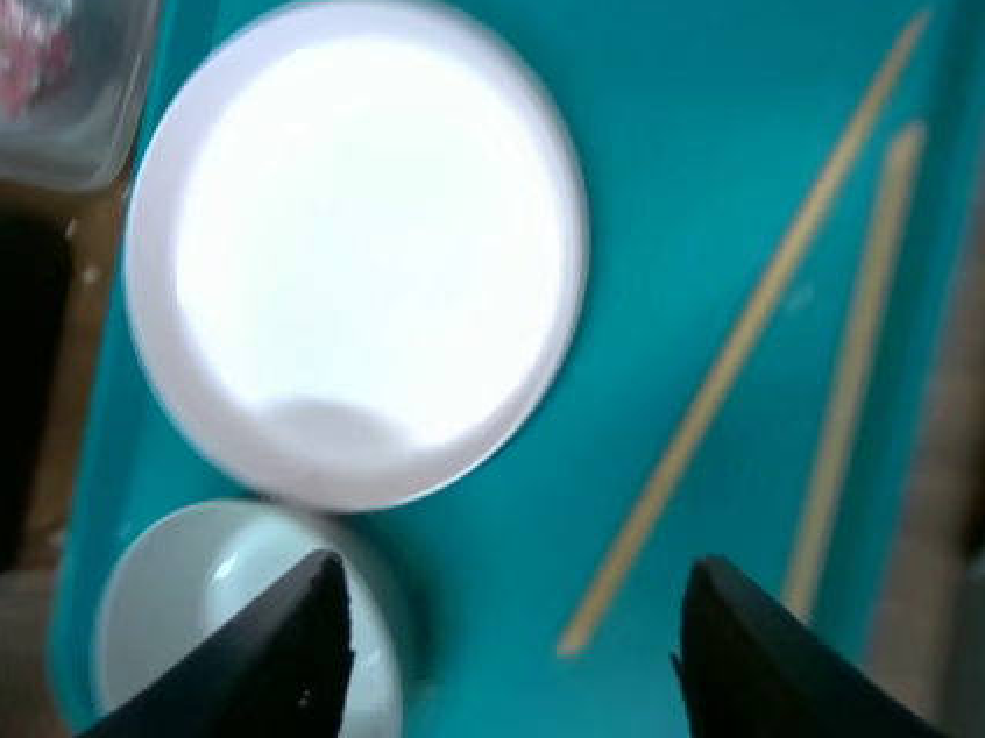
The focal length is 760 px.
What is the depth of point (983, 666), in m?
0.215
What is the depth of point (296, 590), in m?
0.081
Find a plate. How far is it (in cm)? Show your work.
Pixel: (357, 226)
Endpoints: (284, 495), (431, 1)
Apparent size = √((431 - 284)² + (495 - 1)²) = 515 px
Physical size ≈ 18.5 cm
Depth = focal length × physical size / apparent size = 760 × 18.5 / 515 = 27.3 cm
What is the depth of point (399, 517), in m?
0.288
